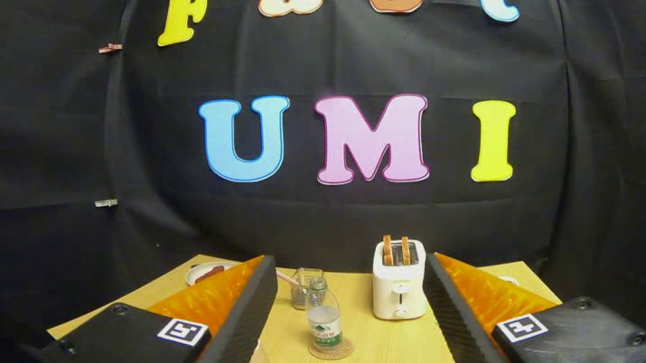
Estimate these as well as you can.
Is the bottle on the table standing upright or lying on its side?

The bottle is standing upright.

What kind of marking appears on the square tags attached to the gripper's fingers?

A black-and-white, blocky, code-like pattern

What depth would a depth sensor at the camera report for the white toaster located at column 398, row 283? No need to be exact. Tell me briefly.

Close to 56 cm.

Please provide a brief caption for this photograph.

Tabletop items beneath colourful letters on dark fabric

